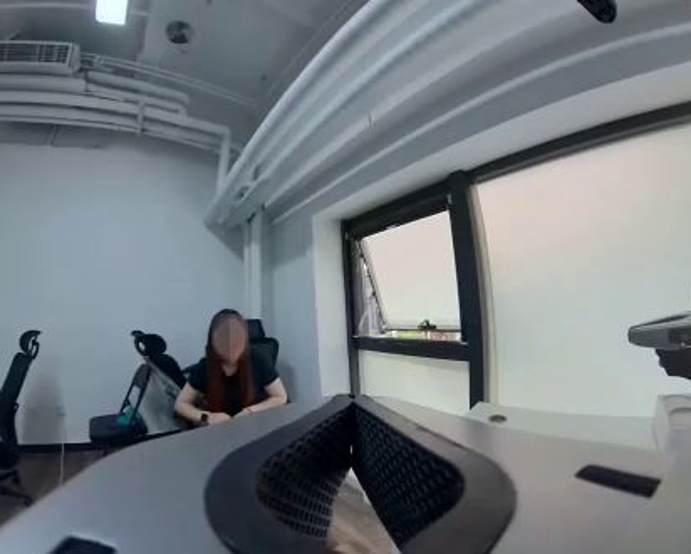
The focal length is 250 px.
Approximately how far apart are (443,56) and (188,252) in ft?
7.504

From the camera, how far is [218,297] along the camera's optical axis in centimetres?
219.8

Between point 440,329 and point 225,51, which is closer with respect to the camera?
point 440,329

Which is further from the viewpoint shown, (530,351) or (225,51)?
(225,51)

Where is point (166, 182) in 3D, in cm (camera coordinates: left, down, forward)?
(162.8, -85.7, 196.1)

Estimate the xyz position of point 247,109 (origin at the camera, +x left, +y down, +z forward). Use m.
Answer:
(0.993, -1.678, 2.191)

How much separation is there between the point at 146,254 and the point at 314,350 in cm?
161.8

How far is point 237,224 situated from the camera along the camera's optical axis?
2237mm

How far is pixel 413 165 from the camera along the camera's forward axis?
108.4cm

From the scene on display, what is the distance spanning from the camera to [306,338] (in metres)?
1.777

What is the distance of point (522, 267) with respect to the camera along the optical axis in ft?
3.279

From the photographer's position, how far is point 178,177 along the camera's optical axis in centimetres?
202.8

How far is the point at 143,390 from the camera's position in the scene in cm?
136.7

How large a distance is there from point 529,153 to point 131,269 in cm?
273.4

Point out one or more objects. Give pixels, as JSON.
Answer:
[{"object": "dark-framed window", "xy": [601, 291]}]

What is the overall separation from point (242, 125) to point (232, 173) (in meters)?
1.139

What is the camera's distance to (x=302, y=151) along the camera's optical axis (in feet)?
4.137

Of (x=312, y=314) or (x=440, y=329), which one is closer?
(x=440, y=329)
